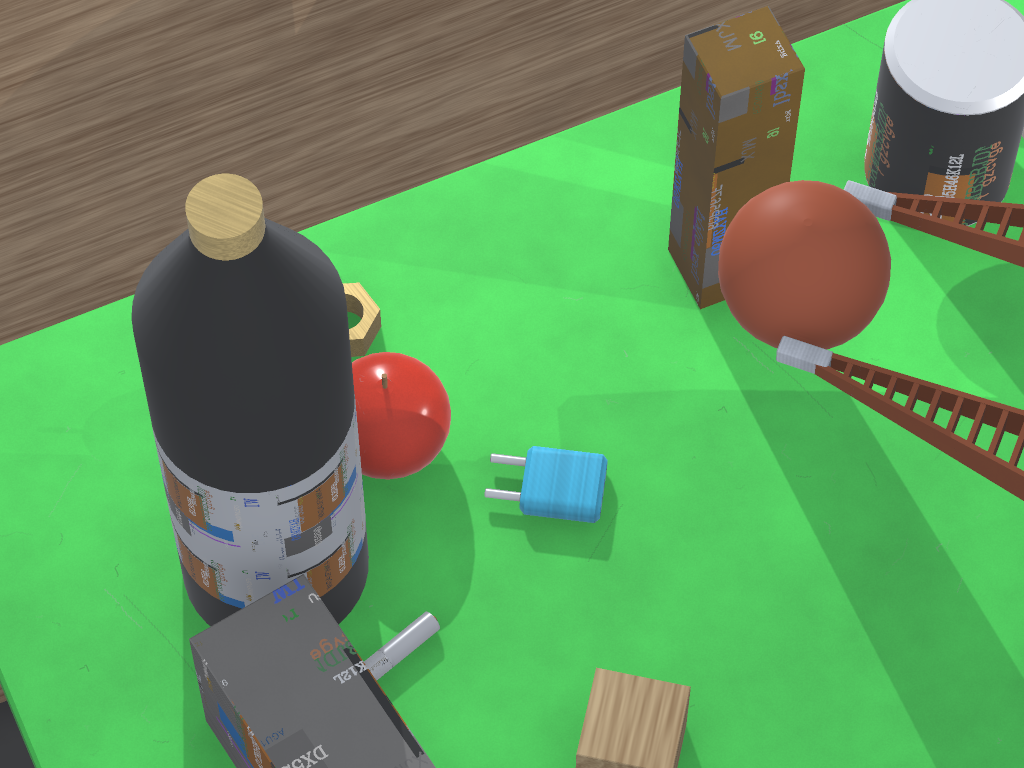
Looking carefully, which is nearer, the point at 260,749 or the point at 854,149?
the point at 260,749

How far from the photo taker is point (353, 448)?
4.557 ft

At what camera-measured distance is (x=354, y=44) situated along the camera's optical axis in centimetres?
189.8

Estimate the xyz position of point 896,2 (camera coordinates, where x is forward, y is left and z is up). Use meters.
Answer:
(2.128, -0.256, 0.254)

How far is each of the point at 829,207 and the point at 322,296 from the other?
0.704 ft

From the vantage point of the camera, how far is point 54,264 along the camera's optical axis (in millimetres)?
1952

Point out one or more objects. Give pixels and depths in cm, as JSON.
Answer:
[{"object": "battery", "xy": [402, 645], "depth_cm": 147.8}, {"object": "can", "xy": [948, 101], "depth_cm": 150.8}]

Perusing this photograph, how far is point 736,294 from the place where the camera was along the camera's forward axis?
4.009 feet

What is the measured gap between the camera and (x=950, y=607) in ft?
4.917

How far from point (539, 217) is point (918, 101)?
0.207 m

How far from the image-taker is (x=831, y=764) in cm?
146.0

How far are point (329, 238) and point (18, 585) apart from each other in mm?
239

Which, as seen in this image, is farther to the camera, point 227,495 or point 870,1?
point 870,1

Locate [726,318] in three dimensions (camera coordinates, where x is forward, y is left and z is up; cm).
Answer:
(157.7, -10.6, 3.2)

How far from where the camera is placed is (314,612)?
1398 millimetres

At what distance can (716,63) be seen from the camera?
4.690 feet

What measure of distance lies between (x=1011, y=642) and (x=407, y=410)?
0.989 ft

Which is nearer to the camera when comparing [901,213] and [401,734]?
[901,213]
